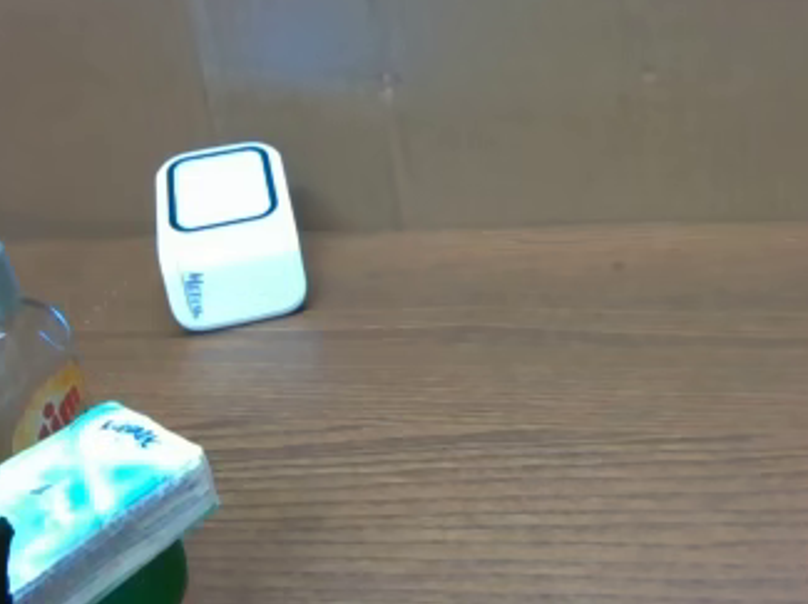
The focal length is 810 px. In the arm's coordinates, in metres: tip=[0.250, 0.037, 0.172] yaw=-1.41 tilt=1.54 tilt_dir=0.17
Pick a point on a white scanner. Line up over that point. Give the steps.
White scanner: pixel (227, 239)
Going straight down, the gripper lands: below the image
Error right in the image ≈ -0.153 m
Error up in the image ≈ 0.402 m
Image right, in the arm's axes = (cos(yaw), sin(yaw)) = (cos(-1.41), sin(-1.41)) = (0.160, -0.987)
Image up, in the arm's axes = (-sin(yaw), cos(yaw)) = (0.987, 0.160)
Move = error right × image right + error up × image up = -0.153 × (0.160, -0.987) + 0.402 × (0.987, 0.160) = (0.372, 0.215) m
Goal = tip + move = (0.250, 0.037) + (0.372, 0.215) = (0.622, 0.252) m
Distance to move = √(0.372² + 0.215²) = 0.430 m
Lined up before moving (within 0.02 m)? 0.430 ≥ 0.02, so no
